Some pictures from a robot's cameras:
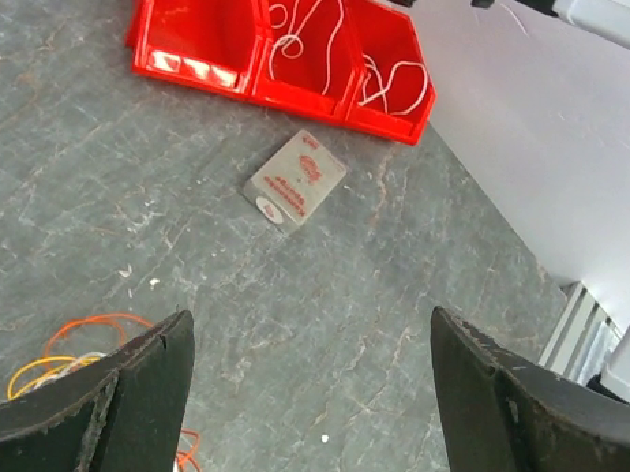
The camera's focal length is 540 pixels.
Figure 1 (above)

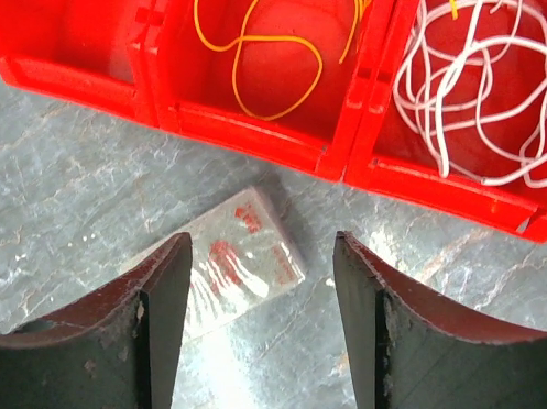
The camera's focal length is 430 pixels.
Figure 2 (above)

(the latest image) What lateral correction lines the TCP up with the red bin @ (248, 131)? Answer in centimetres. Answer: It comes to 0.8 centimetres left.
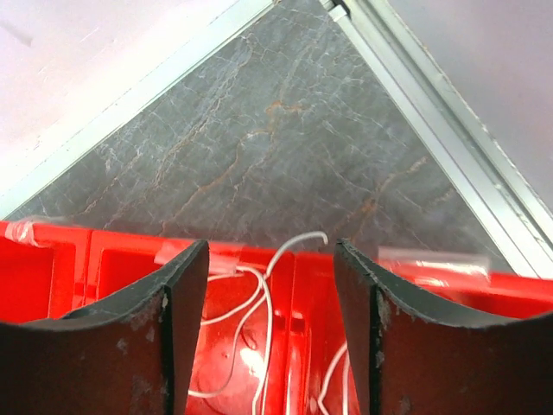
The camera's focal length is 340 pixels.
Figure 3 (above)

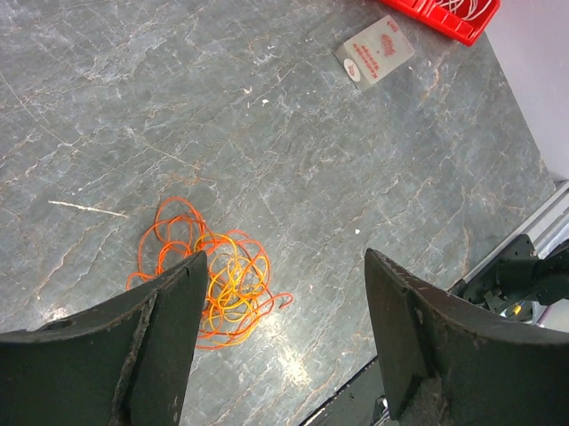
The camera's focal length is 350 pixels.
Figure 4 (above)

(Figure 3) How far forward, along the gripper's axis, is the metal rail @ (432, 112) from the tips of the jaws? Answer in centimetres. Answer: About 14.2 centimetres.
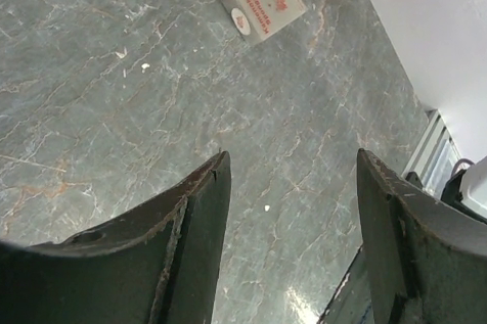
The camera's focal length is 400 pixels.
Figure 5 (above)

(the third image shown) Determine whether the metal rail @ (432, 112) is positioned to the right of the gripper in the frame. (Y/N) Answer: Y.
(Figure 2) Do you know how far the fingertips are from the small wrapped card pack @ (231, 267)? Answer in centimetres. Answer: The small wrapped card pack @ (231, 267) is 13.1 centimetres away.
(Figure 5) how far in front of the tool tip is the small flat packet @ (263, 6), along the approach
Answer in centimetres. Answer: 33.4 centimetres more.
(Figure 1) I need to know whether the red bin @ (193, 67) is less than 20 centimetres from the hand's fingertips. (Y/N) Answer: N.
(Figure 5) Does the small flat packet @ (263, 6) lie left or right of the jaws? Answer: My answer: left.
